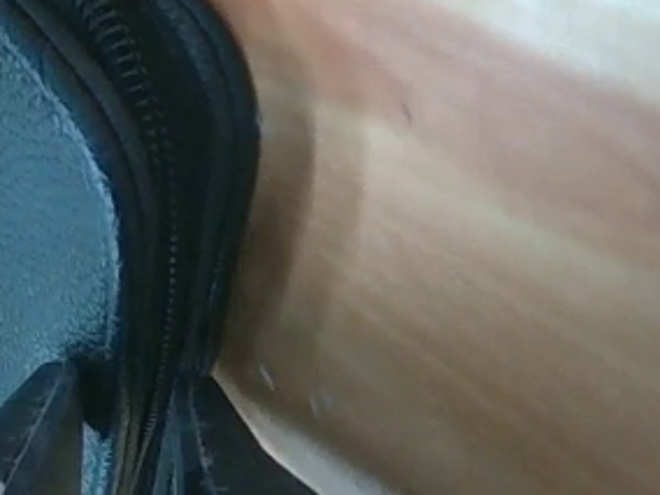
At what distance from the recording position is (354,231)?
11.3cm

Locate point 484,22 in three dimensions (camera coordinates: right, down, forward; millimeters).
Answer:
(13, -19, 88)

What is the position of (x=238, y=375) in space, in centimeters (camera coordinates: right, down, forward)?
(-1.4, 1.9, 15.1)

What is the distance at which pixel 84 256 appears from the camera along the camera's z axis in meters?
0.13

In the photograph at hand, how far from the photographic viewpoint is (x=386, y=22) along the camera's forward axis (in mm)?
97

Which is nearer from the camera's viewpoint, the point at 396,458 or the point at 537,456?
the point at 537,456

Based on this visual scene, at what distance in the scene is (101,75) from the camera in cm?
11.6

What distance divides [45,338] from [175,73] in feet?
0.17

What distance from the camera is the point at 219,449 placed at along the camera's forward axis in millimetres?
106

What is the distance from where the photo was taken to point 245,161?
0.12m

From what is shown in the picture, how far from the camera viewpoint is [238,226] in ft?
0.41

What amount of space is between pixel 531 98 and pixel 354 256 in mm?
34

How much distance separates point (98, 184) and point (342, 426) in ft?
0.15

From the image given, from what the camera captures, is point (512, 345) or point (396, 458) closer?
point (512, 345)

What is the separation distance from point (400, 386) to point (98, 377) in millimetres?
42

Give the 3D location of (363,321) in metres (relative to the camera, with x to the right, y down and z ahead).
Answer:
(0.003, 0.009, 0.119)

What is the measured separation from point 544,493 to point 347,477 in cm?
3.7

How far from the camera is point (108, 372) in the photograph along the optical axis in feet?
0.43

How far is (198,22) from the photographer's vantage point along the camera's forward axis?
0.12 meters
